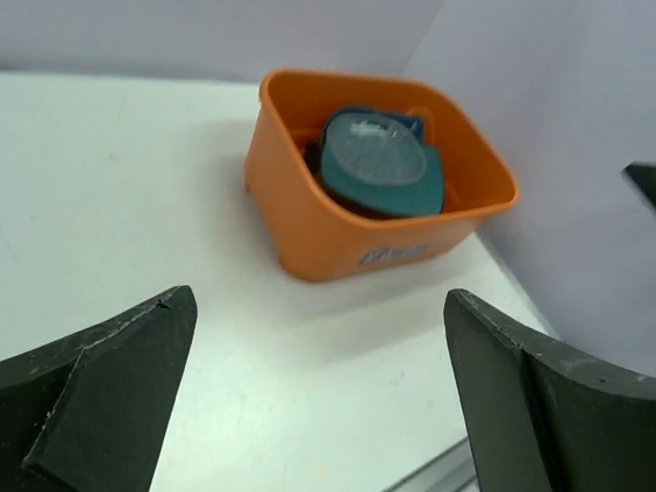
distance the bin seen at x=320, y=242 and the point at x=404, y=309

About 20.5 cm.

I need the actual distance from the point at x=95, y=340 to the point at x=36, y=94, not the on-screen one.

I get 68.4 cm.

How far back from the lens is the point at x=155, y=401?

It's about 12.0 cm away.

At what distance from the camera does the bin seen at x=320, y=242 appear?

54.9 cm, roughly.

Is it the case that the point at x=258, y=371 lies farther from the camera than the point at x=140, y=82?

no

